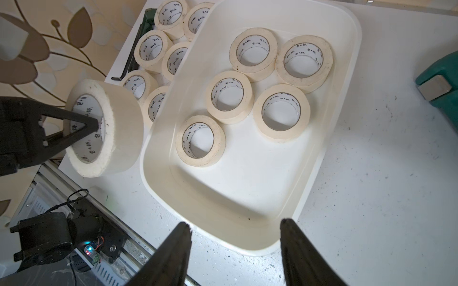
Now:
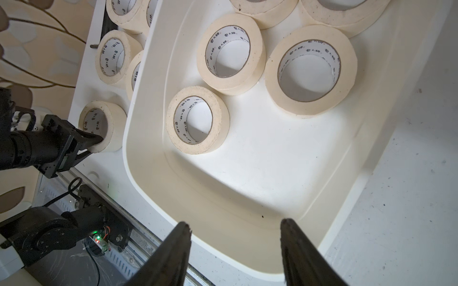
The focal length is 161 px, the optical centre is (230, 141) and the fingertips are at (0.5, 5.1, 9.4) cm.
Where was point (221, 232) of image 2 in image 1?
[217, 228]
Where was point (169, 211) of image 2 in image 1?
[175, 210]
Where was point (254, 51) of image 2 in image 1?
[246, 95]
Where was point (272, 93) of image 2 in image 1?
[258, 124]
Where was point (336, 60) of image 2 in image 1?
[298, 106]
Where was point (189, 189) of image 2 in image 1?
[189, 197]
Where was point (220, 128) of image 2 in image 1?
[219, 147]
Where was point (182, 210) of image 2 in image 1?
[185, 211]
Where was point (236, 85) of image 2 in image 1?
[232, 116]
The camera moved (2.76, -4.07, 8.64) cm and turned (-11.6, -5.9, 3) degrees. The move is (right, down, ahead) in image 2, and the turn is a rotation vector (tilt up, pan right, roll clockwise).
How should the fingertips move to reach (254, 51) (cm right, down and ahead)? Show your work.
Match in image 1: (246, 95)
Lens distortion: small
Without the rotation = (246, 95) rotated by (11.6, 5.9, -3) degrees = (262, 55)
Parallax in x = 262 − 254 = 8 px, too small to triangulate
Estimated depth ≈ 24.8 cm
Right of the camera ≈ 3.7 cm
Down from the camera ≈ -12.9 cm
From the fingertips = (right, down, depth) − fingertips = (3.7, -12.9, 24.8) − (0.5, 5.1, 9.4) = (3.2, -18.0, 15.4) cm
Between the fingers? no
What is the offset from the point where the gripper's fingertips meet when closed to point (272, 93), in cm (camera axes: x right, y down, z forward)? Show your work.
Match in image 1: (258, 124)
Lens distortion: small
Without the rotation = (258, 124) rotated by (11.6, 5.9, -3) degrees = (275, 87)
Parallax in y = 87 − 93 = -6 px, too small to triangulate
Estimated depth ≈ 23.9 cm
Right of the camera ≈ 6.2 cm
Down from the camera ≈ -6.5 cm
From the fingertips = (right, down, depth) − fingertips = (6.2, -6.5, 23.9) − (0.5, 5.1, 9.4) = (5.7, -11.6, 14.5) cm
Between the fingers? no
